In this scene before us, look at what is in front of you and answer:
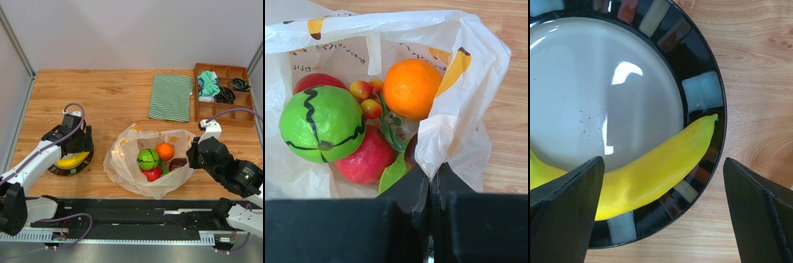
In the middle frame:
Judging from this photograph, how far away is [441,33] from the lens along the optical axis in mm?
170

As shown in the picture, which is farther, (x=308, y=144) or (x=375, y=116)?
(x=375, y=116)

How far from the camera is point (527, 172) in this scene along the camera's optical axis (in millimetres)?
292

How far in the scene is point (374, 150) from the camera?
0.296 m

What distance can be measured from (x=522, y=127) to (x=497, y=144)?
0.041 metres

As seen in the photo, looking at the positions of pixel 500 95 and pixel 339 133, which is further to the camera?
pixel 500 95

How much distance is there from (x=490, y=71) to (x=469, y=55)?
15 mm

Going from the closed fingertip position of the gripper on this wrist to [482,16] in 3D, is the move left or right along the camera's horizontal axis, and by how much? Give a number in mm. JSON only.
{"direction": "right", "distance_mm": 102}

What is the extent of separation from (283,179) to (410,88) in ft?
0.593

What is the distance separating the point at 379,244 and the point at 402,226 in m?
0.013

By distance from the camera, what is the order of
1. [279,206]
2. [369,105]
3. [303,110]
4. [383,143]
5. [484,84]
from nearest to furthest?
[279,206] < [484,84] < [303,110] < [369,105] < [383,143]

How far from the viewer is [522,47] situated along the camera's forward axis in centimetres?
30.4

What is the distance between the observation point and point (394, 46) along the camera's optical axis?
0.305 meters

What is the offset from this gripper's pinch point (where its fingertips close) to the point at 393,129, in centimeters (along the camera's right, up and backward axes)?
(-2.5, 1.9, -17.0)

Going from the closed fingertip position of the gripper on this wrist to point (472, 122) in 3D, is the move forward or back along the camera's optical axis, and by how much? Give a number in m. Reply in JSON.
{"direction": "back", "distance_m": 0.022}

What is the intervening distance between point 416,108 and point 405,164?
0.070 metres

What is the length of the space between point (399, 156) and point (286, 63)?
16.0cm

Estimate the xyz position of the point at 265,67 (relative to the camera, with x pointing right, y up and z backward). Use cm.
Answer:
(-13.0, 6.4, -25.7)

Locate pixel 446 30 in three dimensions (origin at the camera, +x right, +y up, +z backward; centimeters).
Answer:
(3.7, 7.3, -16.6)

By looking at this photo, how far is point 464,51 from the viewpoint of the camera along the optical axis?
0.437 ft

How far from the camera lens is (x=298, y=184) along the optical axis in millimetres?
294

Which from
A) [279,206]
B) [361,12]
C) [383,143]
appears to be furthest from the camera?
[361,12]

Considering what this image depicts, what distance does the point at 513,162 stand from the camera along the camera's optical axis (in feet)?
0.980

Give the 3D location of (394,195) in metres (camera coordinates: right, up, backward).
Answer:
(-0.001, -0.023, -0.084)

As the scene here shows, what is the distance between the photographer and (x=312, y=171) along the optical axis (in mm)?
297

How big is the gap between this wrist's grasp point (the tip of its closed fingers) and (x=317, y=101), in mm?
131

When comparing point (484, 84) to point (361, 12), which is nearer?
point (484, 84)
